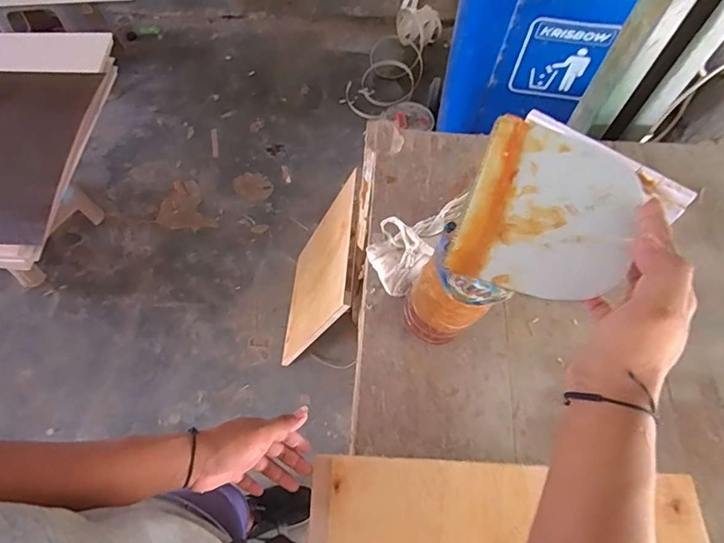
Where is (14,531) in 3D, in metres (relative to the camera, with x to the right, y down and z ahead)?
(-0.171, 0.128, 0.220)

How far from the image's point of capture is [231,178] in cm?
180.4

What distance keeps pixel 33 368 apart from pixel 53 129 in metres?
0.785

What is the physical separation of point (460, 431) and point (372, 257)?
0.259m

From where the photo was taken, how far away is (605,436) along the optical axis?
11.23 inches

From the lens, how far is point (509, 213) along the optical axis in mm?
370

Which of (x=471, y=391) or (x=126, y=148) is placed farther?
(x=126, y=148)

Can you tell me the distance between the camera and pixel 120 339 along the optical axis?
1.455m

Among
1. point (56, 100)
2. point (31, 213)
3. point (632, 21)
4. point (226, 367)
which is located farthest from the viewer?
point (226, 367)

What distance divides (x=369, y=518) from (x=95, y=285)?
4.665 ft

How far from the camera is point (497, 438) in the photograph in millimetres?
606

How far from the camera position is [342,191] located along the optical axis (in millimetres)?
1280

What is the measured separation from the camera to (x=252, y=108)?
1.996 meters

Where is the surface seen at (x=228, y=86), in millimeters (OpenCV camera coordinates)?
(-585, -807, 2031)

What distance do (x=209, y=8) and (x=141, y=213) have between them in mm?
1208

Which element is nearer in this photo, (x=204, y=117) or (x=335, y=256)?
(x=335, y=256)

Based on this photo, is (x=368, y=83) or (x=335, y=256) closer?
(x=335, y=256)

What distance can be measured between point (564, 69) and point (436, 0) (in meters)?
1.389

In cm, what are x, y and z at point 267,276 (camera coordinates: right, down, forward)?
(-32.3, 1.8, 158.9)

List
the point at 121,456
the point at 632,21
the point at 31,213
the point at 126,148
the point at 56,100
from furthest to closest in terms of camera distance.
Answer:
1. the point at 126,148
2. the point at 56,100
3. the point at 31,213
4. the point at 632,21
5. the point at 121,456

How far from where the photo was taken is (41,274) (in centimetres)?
155.5

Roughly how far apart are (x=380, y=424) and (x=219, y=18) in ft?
7.626

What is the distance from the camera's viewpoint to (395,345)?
0.653 metres
